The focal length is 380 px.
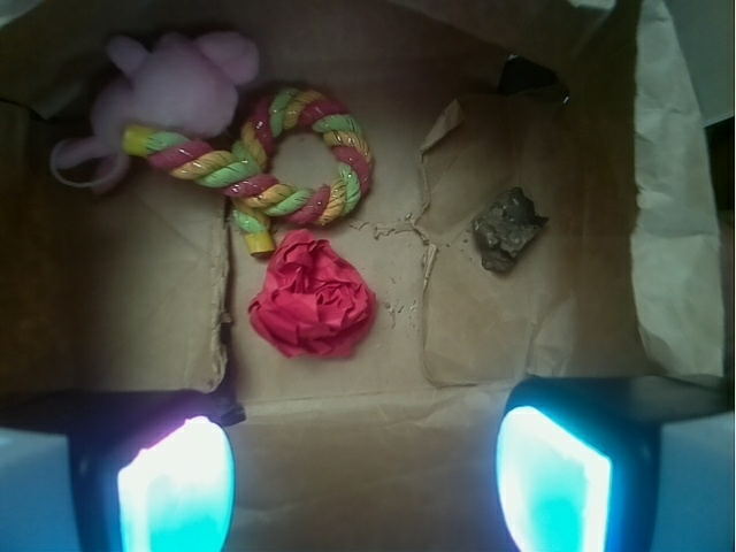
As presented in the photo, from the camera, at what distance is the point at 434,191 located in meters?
0.194

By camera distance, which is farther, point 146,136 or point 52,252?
point 52,252

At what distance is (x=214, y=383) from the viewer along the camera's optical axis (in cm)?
17.4

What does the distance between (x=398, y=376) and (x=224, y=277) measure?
4.06 inches

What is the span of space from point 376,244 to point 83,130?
0.530 ft

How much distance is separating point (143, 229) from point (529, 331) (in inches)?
8.34

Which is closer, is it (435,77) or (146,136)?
(146,136)

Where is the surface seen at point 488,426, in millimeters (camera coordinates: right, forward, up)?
(68, 185, -72)

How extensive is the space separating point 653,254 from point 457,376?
121mm

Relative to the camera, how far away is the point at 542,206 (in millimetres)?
190

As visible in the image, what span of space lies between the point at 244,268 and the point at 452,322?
0.114 meters

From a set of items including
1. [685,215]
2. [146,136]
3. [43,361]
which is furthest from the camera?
[43,361]

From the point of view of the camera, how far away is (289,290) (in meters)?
0.162

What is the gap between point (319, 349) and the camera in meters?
0.184

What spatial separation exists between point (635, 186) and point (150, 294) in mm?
206

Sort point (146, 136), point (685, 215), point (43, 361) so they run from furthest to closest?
point (43, 361), point (146, 136), point (685, 215)

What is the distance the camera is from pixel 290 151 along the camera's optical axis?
199 millimetres

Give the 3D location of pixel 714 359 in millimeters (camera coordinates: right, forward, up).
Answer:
(97, 91, -21)

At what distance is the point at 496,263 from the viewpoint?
7.65 inches

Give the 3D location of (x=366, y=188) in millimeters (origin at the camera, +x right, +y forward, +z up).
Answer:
(8, 192, 47)

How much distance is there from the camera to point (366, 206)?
202mm

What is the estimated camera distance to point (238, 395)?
19.9cm

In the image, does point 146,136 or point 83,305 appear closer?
point 146,136
